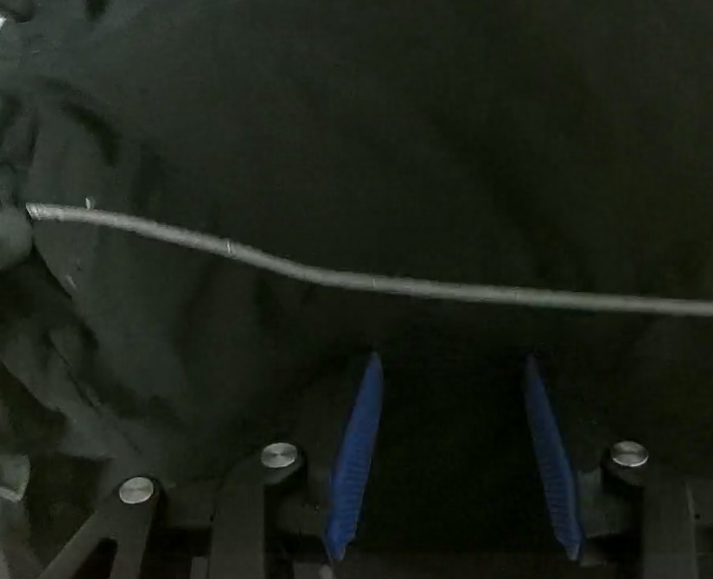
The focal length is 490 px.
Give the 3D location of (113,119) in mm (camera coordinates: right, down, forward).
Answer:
(-120, -76, 205)

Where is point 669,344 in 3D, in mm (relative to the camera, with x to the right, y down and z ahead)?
(84, 17, 115)

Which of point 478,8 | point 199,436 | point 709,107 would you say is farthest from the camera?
point 199,436

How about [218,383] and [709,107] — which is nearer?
[709,107]

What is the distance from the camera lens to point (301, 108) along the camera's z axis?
16.3cm

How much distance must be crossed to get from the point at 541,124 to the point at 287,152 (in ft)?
0.28

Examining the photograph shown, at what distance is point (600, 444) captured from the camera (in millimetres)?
83

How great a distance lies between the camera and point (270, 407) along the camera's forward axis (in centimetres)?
15.8

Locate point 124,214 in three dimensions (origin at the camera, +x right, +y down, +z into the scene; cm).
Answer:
(-10.2, -2.9, 19.6)

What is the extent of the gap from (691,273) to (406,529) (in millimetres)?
112

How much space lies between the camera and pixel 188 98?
0.18m

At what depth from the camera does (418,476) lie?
137 millimetres

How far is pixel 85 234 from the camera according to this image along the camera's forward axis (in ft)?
0.68

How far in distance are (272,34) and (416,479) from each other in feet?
0.54

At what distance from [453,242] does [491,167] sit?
25 millimetres

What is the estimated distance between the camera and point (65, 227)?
212 mm

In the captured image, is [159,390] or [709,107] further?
[159,390]

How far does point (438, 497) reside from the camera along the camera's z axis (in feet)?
0.44

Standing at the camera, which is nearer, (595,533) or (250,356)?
(595,533)

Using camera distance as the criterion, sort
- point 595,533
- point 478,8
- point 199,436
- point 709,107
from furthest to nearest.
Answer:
point 199,436
point 478,8
point 709,107
point 595,533

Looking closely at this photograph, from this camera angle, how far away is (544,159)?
131 mm

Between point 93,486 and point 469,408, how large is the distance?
179mm

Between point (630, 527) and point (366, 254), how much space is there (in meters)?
0.11
